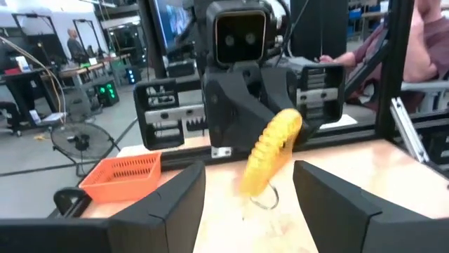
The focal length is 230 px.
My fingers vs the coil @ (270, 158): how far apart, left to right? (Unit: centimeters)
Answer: 1.1 centimeters to the right
